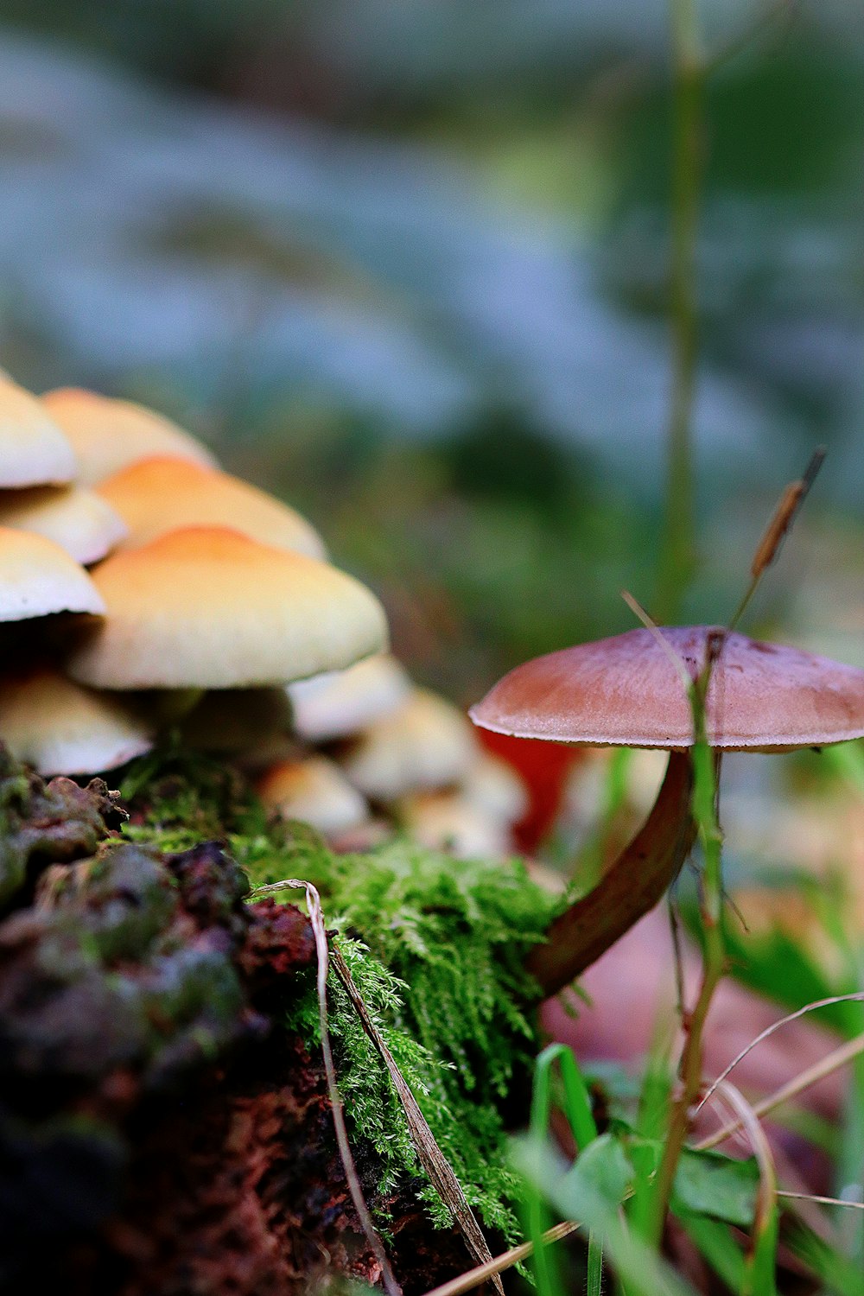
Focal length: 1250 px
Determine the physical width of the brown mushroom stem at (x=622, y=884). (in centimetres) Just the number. 0.7
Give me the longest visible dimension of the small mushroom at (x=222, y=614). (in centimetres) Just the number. 4.3
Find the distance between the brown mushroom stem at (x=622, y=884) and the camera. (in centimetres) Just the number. 16.2
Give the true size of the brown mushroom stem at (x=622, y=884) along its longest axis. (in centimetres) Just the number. 3.5
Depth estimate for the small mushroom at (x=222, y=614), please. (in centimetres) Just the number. 16.9
